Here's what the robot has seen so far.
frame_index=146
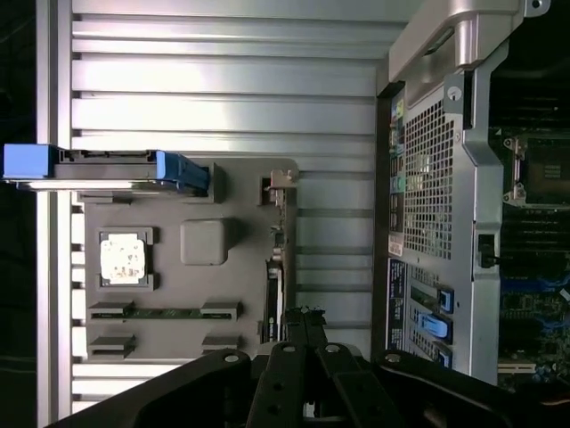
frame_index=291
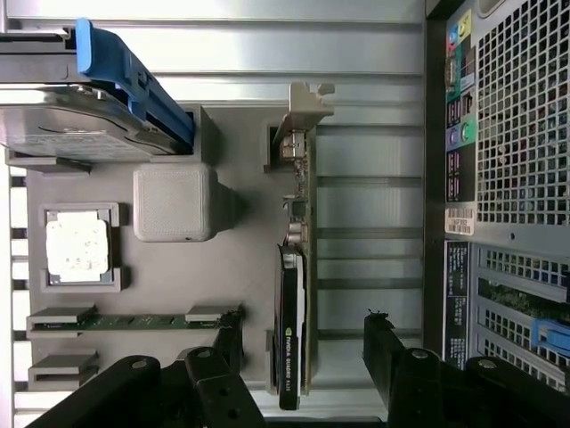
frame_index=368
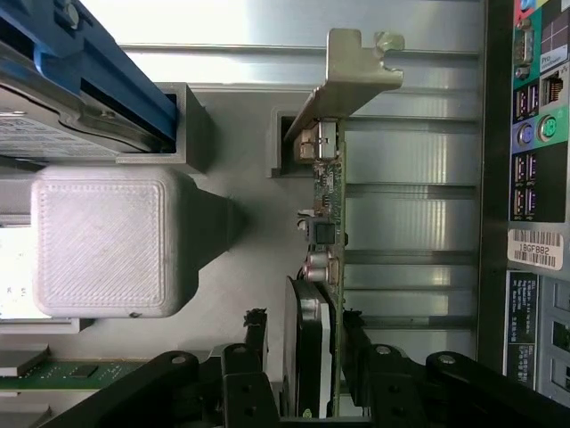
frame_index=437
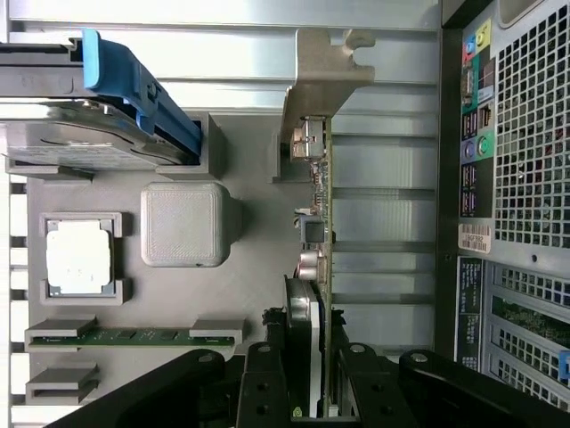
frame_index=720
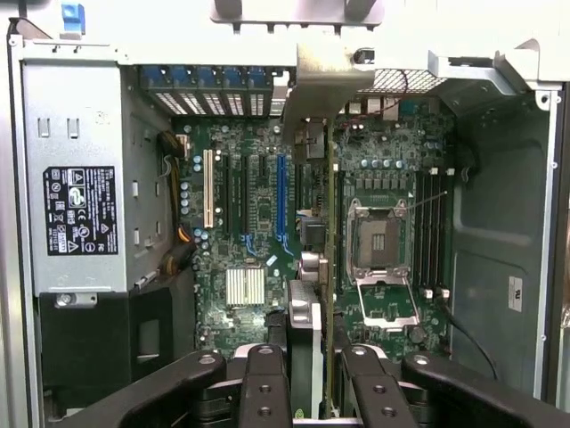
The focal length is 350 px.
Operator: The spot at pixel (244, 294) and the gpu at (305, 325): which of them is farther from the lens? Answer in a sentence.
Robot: That would be the spot at pixel (244, 294).
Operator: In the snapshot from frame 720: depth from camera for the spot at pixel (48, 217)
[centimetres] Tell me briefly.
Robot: Depth: 24.9 cm.
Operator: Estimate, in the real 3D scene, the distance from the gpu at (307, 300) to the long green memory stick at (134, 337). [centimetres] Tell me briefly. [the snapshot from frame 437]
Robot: Close to 16.1 cm.
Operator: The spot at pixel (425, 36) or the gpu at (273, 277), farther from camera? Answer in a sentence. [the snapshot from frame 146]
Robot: The gpu at (273, 277), it's more distant.
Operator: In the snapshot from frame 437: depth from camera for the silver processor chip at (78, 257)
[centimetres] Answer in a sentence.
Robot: That's 23.8 cm.
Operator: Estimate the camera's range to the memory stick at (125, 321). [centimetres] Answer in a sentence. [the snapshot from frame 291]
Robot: I'd estimate 24.8 cm.
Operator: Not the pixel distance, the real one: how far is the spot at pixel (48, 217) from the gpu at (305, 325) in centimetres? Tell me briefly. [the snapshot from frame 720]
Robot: Estimated: 22.1 cm.
